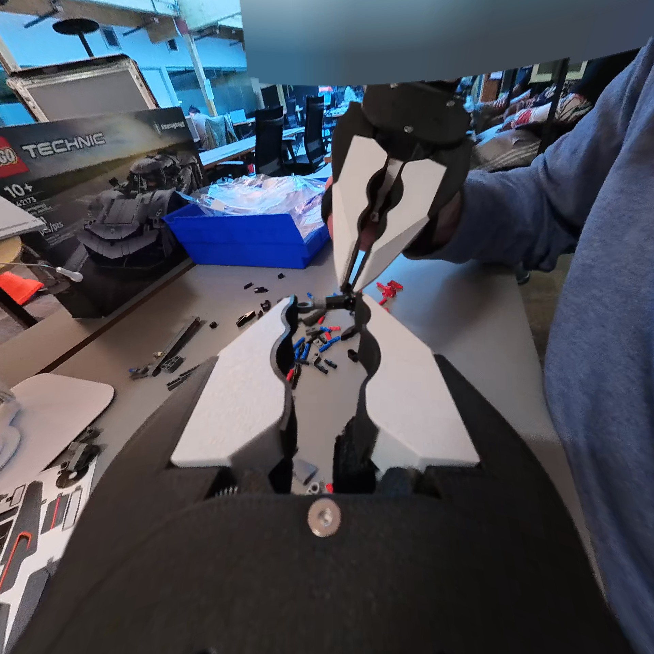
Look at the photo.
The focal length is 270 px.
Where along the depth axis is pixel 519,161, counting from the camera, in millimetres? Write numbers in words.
One thousand five hundred forty-three millimetres.
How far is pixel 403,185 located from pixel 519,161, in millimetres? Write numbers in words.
One thousand nine hundred eighteen millimetres.
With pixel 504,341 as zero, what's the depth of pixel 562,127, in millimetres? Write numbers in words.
One thousand seventeen millimetres.
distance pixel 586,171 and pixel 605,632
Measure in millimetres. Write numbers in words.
Three hundred seventy-eight millimetres.
